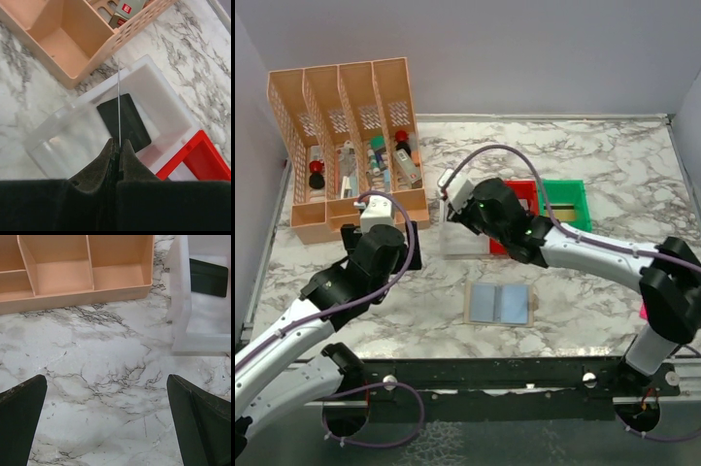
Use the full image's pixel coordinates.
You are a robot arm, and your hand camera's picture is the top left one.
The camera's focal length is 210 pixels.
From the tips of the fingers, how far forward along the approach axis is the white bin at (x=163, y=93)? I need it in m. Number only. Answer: 0.117
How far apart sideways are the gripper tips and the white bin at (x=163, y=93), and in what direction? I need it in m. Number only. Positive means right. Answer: 0.052
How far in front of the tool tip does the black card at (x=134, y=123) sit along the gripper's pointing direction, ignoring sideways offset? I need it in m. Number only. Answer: 0.116
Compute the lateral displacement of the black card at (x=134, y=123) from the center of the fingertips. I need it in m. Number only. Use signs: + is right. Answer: 0.014
